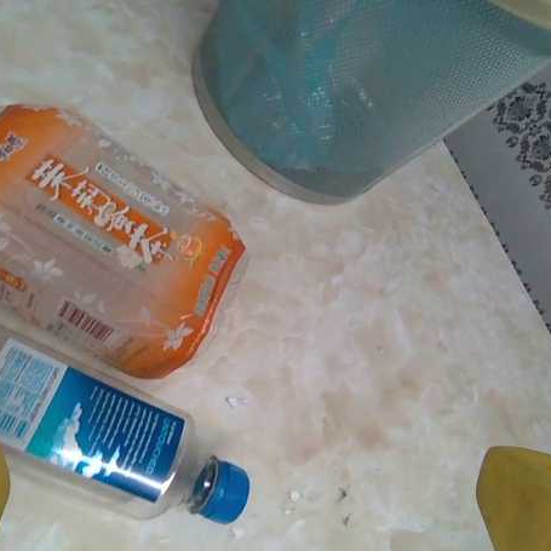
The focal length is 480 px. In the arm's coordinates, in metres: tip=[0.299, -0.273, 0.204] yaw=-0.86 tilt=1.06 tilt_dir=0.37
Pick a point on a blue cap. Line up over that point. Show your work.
Blue cap: pixel (221, 491)
Going straight down, the gripper lands at: (47, 519)
Error right in the picture ≈ 0.076 m
Error up in the picture ≈ 0.014 m
Picture right, in the arm's axes = (cos(yaw), sin(yaw)) = (cos(-0.86), sin(-0.86)) = (0.652, -0.758)
Picture up, in the arm's axes = (-sin(yaw), cos(yaw)) = (0.758, 0.652)
Move = error right × picture right + error up × picture up = 0.076 × (0.652, -0.758) + 0.014 × (0.758, 0.652) = (0.060, -0.048) m
Goal = tip + move = (0.299, -0.273) + (0.060, -0.048) = (0.359, -0.321) m
Distance to move = √(0.060² + (-0.048)²) = 0.077 m
Lined up already (within 0.02 m)? 0.077 ≥ 0.02, so no
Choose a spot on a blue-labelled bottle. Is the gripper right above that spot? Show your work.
Blue-labelled bottle: pixel (72, 424)
Going straight down, the gripper lands at: (47, 519)
Error right in the picture ≈ -0.008 m, ignoring height (the point only appears right of the landing spot because of the viewpoint)
Error up in the picture ≈ 0.034 m
Picture right, in the arm's axes = (cos(yaw), sin(yaw)) = (cos(-0.86), sin(-0.86)) = (0.652, -0.758)
Picture up, in the arm's axes = (-sin(yaw), cos(yaw)) = (0.758, 0.652)
Move = error right × picture right + error up × picture up = -0.008 × (0.652, -0.758) + 0.034 × (0.758, 0.652) = (0.021, 0.028) m
Goal = tip + move = (0.299, -0.273) + (0.021, 0.028) = (0.320, -0.245) m
Distance to move = √(0.021² + 0.028²) = 0.035 m
Lined up (within 0.02 m)? 0.035 ≥ 0.02, so no
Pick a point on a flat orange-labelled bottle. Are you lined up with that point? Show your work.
Flat orange-labelled bottle: pixel (79, 242)
Going straight down, the gripper lands at: (47, 519)
Error right in the picture ≈ -0.023 m, ignoring height (the point only appears right of the landing spot because of the viewpoint)
Error up in the picture ≈ 0.111 m
Picture right, in the arm's axes = (cos(yaw), sin(yaw)) = (cos(-0.86), sin(-0.86)) = (0.652, -0.758)
Picture up, in the arm's axes = (-sin(yaw), cos(yaw)) = (0.758, 0.652)
Move = error right × picture right + error up × picture up = -0.023 × (0.652, -0.758) + 0.111 × (0.758, 0.652) = (0.069, 0.090) m
Goal = tip + move = (0.299, -0.273) + (0.069, 0.090) = (0.368, -0.183) m
Distance to move = √(0.069² + 0.090²) = 0.113 m
Lined up (within 0.02 m)? 0.113 ≥ 0.02, so no
